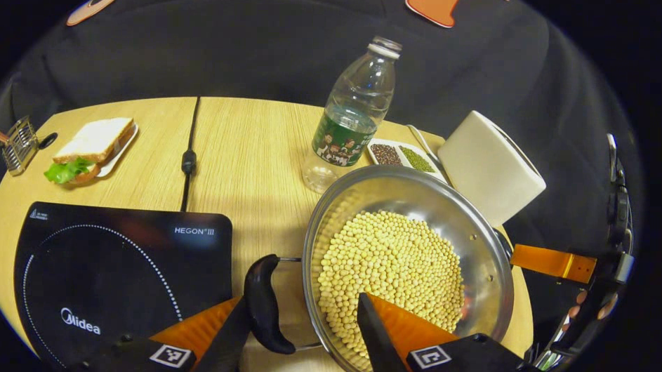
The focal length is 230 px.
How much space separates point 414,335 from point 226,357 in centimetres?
9.6

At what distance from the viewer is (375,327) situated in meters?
0.098

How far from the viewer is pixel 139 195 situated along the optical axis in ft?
0.631

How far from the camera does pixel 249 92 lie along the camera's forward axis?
362 millimetres

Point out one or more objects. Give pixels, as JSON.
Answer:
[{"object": "black induction cooktop", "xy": [119, 271]}, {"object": "soybean-filled pot", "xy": [488, 257]}]

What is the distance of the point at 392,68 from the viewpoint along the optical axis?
7.34 inches

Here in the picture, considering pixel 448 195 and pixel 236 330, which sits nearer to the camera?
pixel 236 330

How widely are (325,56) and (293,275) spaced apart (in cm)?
38.5

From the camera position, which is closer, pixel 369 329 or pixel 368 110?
pixel 369 329

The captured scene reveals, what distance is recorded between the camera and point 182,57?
0.271 m

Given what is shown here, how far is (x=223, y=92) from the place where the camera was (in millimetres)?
348

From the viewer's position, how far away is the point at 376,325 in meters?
0.100

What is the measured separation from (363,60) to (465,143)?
0.355 metres

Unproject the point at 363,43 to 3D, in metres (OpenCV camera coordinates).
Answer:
(0.069, -0.290, 0.322)

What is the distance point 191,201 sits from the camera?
217 millimetres

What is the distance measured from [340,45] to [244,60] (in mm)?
168

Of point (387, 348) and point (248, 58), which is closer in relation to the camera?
point (387, 348)

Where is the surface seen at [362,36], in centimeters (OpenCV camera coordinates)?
(6.7, -30.0, 31.2)
